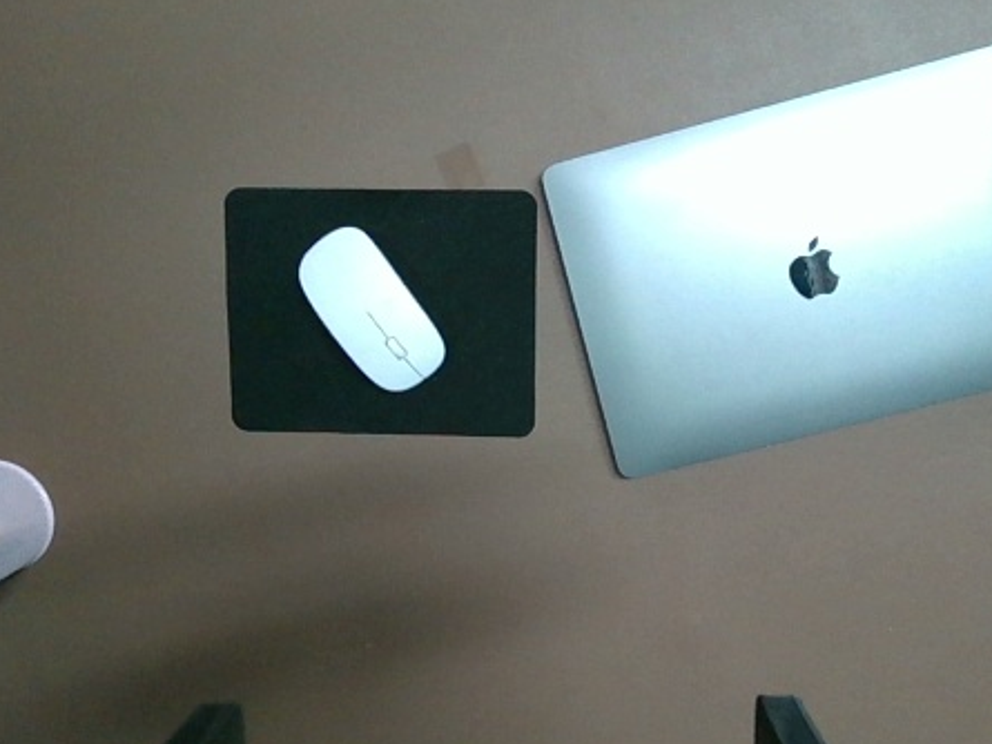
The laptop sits 21.6 inches from the camera.
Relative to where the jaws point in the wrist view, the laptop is 4.4 inches up.
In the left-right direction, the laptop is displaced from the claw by 7.0 inches to the right.
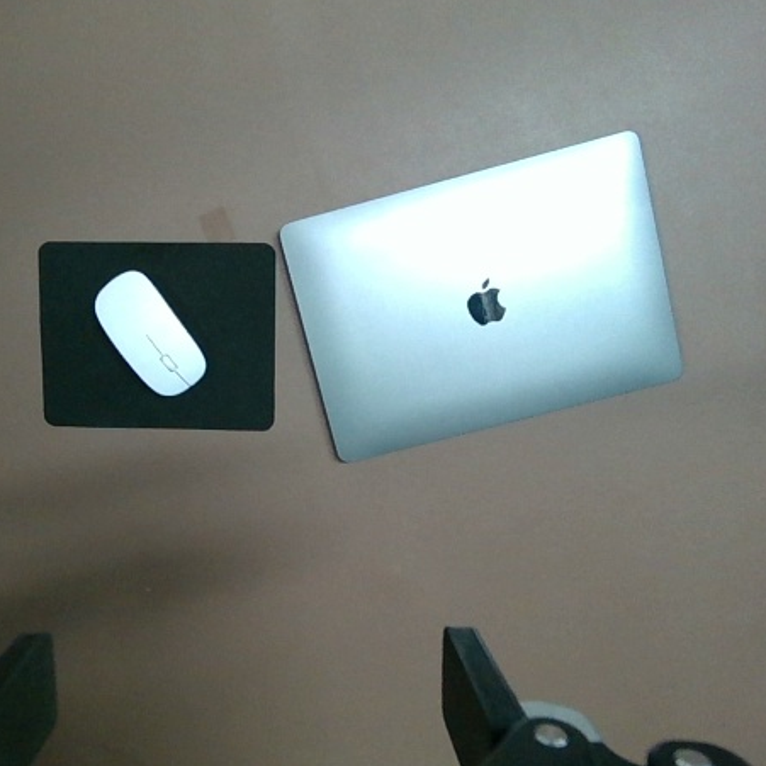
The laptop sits 21.7 inches from the camera.
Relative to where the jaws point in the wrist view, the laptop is 4.4 inches up.
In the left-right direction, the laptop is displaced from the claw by 7.0 inches to the right.
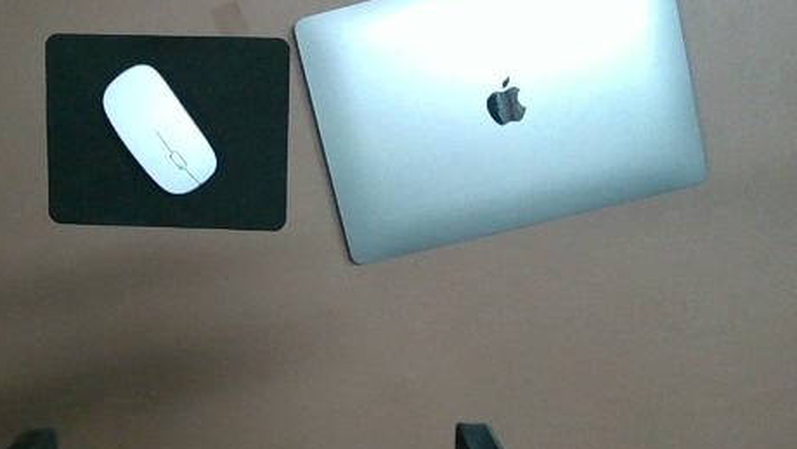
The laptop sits 21.5 inches from the camera.
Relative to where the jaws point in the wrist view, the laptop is 4.0 inches up.
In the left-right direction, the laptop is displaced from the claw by 7.0 inches to the right.
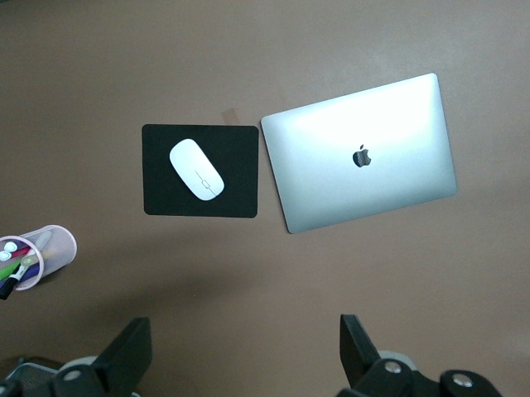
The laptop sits 21.6 inches from the camera.
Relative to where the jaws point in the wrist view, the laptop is 4.4 inches up.
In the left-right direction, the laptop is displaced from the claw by 7.0 inches to the right.
